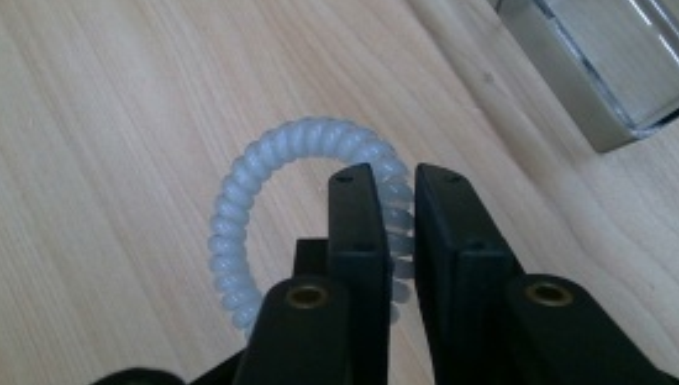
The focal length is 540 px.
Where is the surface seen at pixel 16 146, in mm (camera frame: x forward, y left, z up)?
(216, 130, 19)

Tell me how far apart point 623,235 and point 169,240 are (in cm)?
16.4

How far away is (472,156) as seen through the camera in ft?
0.636

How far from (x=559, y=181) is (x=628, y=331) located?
56mm

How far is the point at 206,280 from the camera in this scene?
20.2cm

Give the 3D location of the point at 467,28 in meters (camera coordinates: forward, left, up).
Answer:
(0.198, -0.048, 0.062)

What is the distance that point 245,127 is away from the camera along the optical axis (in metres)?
0.205

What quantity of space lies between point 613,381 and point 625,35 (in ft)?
0.572

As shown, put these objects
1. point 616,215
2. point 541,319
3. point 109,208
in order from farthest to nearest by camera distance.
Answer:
point 109,208 > point 616,215 > point 541,319

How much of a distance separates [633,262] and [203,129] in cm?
16.3

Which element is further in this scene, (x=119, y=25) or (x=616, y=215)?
(x=119, y=25)

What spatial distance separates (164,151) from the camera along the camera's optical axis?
20.8 centimetres

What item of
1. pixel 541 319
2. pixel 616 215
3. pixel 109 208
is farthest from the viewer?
pixel 109 208

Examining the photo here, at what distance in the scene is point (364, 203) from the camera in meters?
0.088

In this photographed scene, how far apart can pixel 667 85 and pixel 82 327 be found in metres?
0.233

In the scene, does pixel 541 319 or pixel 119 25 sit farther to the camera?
pixel 119 25

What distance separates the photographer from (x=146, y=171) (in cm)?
20.8

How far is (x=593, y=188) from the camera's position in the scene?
18.8 cm

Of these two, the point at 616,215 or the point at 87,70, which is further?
the point at 87,70

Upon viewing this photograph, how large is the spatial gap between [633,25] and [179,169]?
17.7 centimetres

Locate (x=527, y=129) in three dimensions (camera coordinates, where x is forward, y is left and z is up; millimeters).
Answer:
(192, -68, 23)

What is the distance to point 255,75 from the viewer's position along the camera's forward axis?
0.207 meters

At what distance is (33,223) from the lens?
0.696 feet
